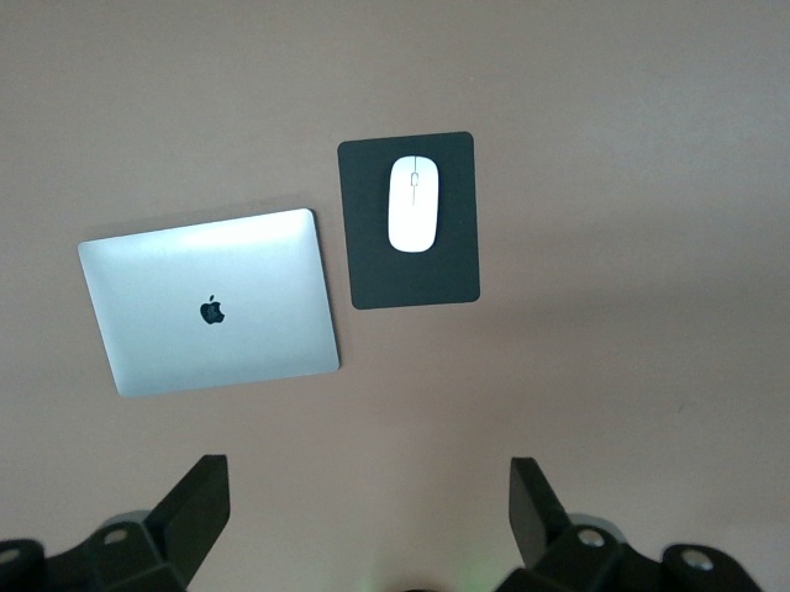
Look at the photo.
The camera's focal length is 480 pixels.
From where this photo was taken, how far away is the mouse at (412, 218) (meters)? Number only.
0.580

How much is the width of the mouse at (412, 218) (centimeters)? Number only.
5.8

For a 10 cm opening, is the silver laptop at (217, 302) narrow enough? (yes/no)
no

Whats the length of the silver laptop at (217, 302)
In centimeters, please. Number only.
30.6

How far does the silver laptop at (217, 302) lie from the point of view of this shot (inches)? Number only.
24.1

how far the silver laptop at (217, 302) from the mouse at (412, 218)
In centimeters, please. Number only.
27.0

